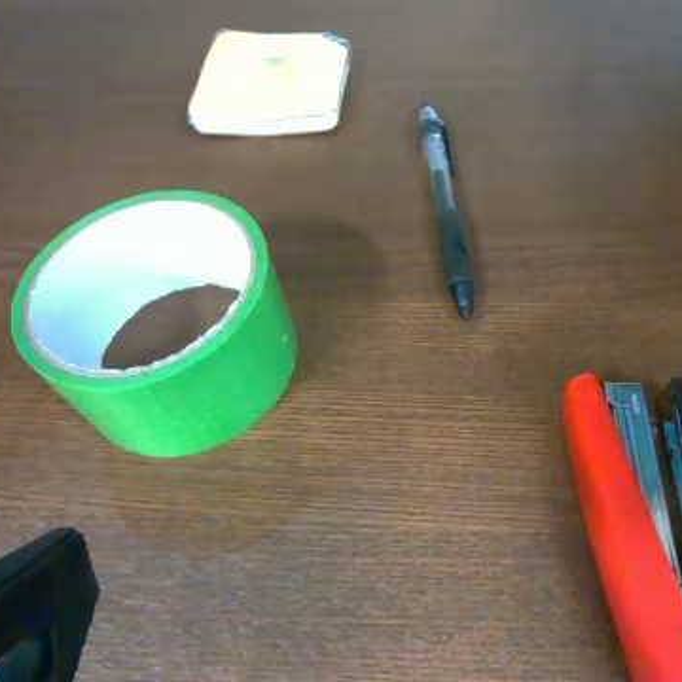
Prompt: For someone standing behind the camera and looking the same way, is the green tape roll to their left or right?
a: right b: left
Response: b: left

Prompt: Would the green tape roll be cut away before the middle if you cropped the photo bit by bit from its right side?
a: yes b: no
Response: b: no

